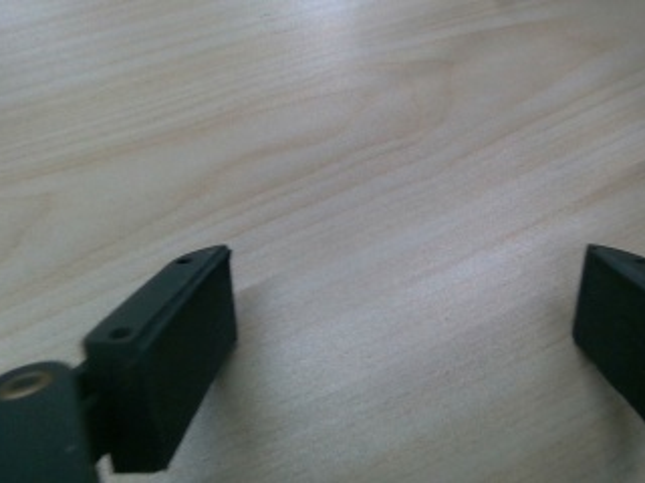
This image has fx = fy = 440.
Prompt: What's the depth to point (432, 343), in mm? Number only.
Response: 102

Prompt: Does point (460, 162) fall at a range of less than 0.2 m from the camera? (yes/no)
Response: Yes

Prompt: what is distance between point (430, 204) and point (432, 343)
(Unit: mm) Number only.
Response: 39

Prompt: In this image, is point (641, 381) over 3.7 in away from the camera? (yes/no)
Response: No

